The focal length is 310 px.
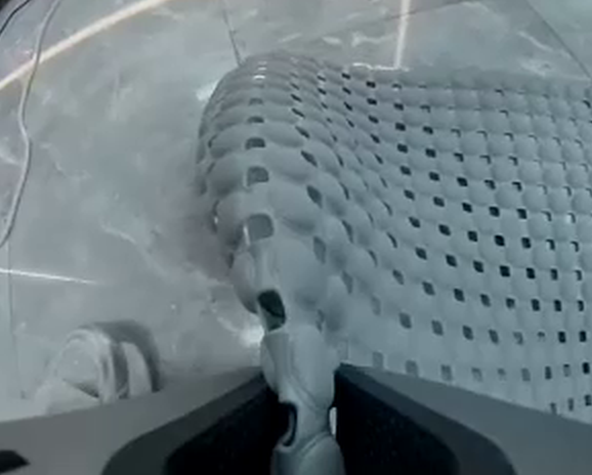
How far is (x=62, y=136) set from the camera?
1.268 ft

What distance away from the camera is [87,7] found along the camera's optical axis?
1.575ft

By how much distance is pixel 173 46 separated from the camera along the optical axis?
15.02 inches

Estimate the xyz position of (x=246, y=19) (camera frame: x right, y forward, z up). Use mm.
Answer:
(-70, 366, 298)

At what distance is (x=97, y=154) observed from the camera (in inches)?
14.15

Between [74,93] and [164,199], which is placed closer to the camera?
[164,199]

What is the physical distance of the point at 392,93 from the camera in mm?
272

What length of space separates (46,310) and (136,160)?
21.8cm

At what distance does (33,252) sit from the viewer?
1.140 ft

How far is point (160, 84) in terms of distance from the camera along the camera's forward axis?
0.365m

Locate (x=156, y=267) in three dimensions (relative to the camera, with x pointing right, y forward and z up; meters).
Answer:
(-0.143, 0.304, -0.031)

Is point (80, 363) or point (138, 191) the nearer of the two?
point (80, 363)

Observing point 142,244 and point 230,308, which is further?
point 142,244

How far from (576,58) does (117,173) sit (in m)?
0.588

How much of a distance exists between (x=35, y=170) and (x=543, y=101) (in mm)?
656

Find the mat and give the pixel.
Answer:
(500,230)

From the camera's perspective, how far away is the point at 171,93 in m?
0.357
